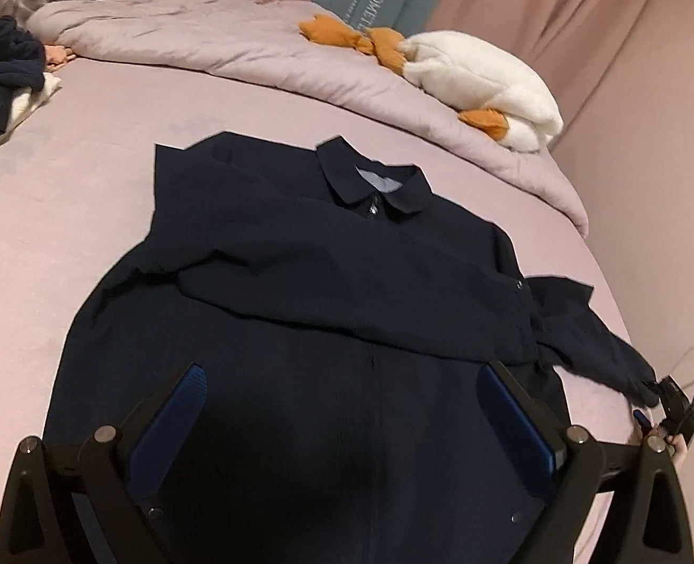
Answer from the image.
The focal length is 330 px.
Q: Where along the depth axis is the rumpled pink quilt at column 218, row 33, counting from the camera?
A: 529 millimeters
Q: Please determine whether point column 146, row 444 is closer to the camera than point column 402, row 291.
A: Yes
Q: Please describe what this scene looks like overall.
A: A dark navy jacket with a collar is laid out on a pale pink bed, with one sleeve folded across its front. A pink quilt and some other soft items lie beyond it. Two black gripper jaws with blue pads reach in from the bottom, and another gripper is at the right edge by the end of a sleeve.
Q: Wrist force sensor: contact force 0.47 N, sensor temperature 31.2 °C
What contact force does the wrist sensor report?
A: 0.47 N
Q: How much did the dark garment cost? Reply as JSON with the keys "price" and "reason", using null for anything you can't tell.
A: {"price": null, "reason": "The photo doesn't show what the garment cost."}
Q: Give me the range from the camera to the dark navy jacket at column 323, row 287.
A: 264 millimeters
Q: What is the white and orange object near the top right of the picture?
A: A plush toy
